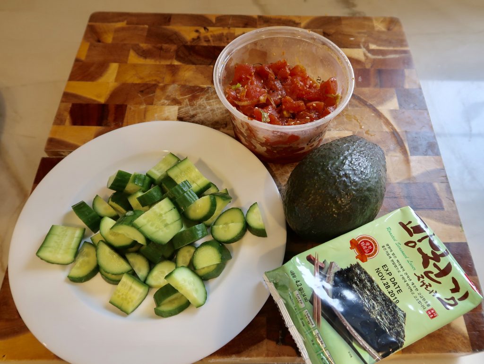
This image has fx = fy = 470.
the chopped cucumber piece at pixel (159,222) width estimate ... 0.03 m
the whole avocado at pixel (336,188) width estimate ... 0.07 m
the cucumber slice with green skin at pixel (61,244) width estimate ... 0.03 m
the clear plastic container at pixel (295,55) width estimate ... 0.12 m
